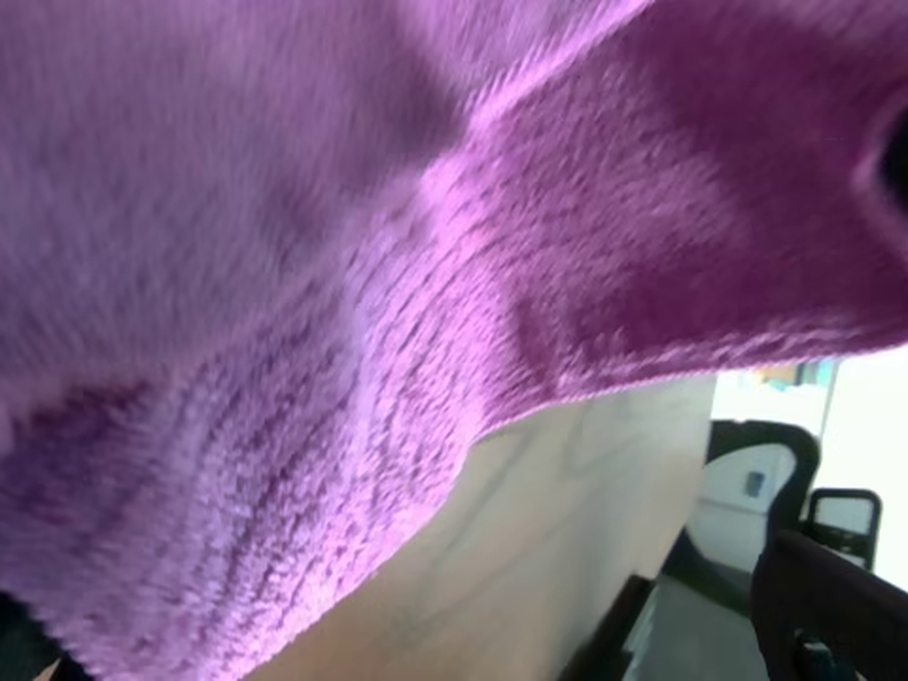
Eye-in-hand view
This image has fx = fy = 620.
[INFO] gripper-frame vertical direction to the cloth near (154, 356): up
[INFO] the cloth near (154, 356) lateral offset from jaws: 0.04 meters to the left
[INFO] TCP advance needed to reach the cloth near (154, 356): 0.01 meters
